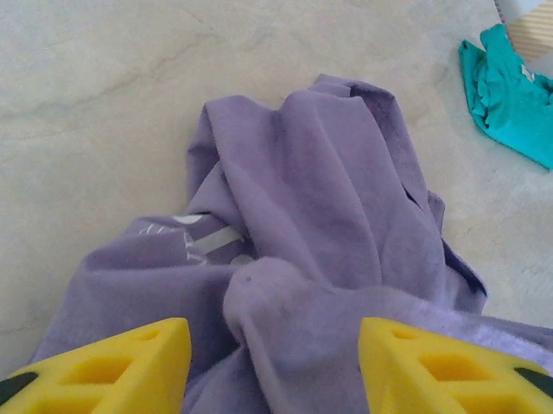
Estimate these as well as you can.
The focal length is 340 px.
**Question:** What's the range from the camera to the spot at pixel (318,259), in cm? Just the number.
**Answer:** 20.5

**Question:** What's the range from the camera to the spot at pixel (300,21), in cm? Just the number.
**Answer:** 31.9

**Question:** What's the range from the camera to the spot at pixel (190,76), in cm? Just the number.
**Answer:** 24.2

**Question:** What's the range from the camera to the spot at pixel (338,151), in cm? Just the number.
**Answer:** 24.2

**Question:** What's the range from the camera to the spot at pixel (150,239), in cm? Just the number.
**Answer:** 14.6

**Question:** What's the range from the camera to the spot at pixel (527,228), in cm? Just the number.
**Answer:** 44.9

